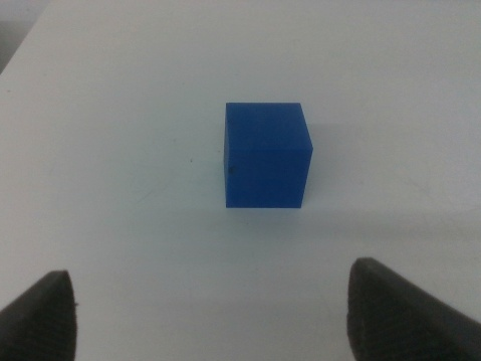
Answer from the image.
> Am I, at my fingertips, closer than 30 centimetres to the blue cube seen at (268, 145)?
yes
